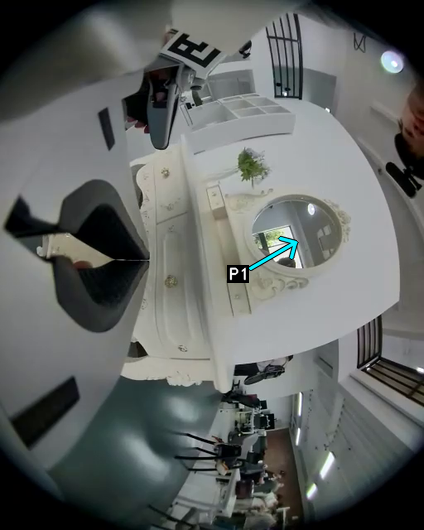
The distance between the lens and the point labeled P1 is 625 mm.
